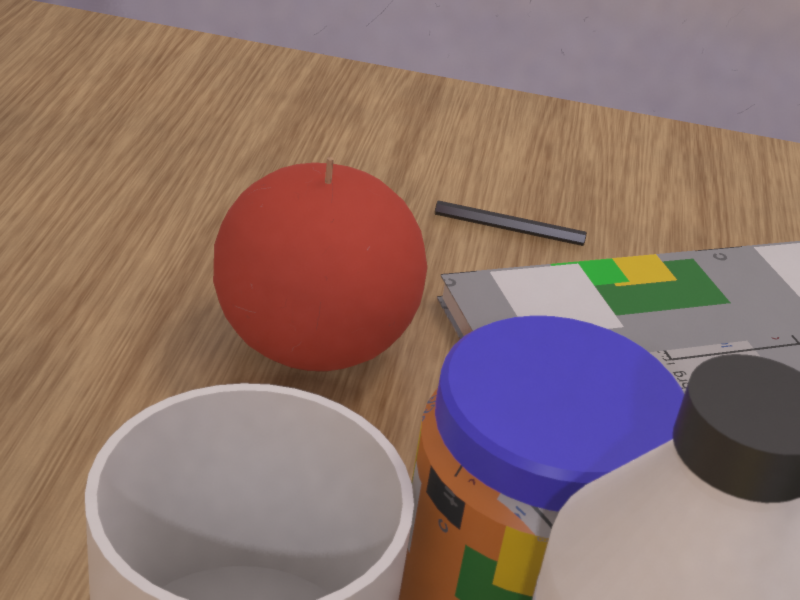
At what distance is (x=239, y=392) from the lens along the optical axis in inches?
14.22

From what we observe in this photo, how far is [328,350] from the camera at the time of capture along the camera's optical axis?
46.2cm

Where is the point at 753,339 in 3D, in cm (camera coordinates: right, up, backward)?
(15.0, -1.7, -52.5)

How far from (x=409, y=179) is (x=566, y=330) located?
27.8 centimetres

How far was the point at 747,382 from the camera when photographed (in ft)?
0.82

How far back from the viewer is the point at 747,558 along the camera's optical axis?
245 mm

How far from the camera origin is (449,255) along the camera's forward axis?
57.5 cm

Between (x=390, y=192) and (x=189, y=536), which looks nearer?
(x=189, y=536)

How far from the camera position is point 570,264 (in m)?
0.56

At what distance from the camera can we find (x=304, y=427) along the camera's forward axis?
368mm

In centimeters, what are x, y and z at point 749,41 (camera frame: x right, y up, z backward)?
(22.6, 16.7, -79.9)

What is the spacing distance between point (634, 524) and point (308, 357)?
0.23 metres

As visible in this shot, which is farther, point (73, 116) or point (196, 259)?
point (73, 116)

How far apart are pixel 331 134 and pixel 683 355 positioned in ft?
0.78

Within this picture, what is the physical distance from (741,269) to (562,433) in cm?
27.4

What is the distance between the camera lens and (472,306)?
0.52 metres

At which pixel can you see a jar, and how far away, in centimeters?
(523, 448), 31.8 centimeters

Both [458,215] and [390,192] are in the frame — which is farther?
[458,215]
